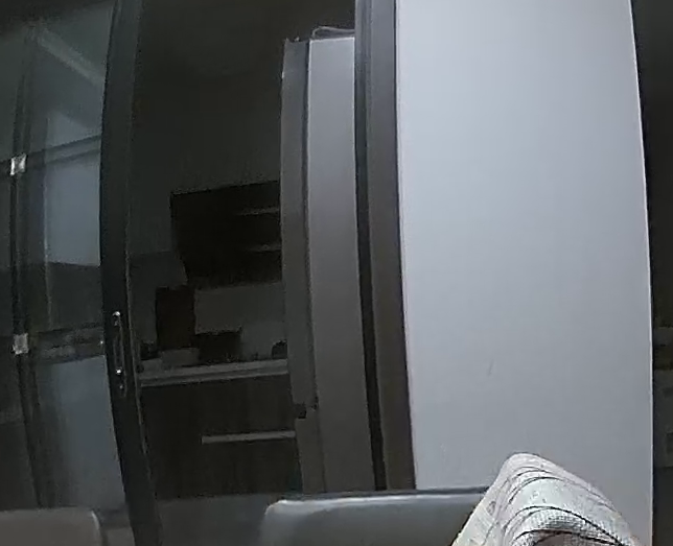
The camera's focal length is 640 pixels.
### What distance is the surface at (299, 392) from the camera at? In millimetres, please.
About 1736 mm

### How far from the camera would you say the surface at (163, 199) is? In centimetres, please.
About 272.0 cm

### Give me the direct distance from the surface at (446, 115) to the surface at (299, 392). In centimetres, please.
About 81.8 cm

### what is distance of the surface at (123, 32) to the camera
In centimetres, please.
About 168.2 cm

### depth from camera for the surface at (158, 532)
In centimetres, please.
About 161.3 cm

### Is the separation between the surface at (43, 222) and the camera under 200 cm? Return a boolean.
True

